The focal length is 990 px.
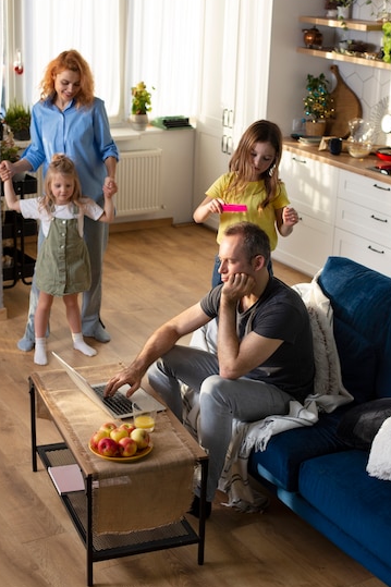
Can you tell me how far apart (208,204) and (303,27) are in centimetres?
269

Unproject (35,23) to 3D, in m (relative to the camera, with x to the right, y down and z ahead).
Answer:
(-1.12, -1.89, 6.94)

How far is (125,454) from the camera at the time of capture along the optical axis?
331 centimetres

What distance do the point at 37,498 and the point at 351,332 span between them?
1.43 metres

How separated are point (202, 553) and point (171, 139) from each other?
4.66 metres

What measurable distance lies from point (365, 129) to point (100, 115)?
230cm

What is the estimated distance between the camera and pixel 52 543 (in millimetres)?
3676

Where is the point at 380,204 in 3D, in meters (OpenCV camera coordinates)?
(1.16, -0.56, 6.18)

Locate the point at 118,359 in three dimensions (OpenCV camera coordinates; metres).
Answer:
(-0.42, 0.36, 5.34)

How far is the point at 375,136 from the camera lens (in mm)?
6830

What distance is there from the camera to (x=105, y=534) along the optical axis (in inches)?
137

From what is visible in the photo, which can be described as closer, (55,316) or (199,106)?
(55,316)

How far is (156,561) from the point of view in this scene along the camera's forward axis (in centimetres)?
359

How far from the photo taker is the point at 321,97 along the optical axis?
6.89 metres

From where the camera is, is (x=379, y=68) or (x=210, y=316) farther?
(x=379, y=68)

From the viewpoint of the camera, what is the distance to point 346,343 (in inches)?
156

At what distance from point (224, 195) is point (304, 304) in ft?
3.57

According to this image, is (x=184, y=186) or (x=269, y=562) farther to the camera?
(x=184, y=186)

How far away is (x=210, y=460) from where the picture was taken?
12.1ft

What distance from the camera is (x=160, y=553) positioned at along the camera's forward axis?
3638mm

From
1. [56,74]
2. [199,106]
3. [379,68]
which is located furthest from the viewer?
[199,106]

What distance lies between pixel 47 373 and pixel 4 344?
5.04ft

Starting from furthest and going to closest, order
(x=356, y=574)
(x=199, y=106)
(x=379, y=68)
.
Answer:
(x=199, y=106)
(x=379, y=68)
(x=356, y=574)
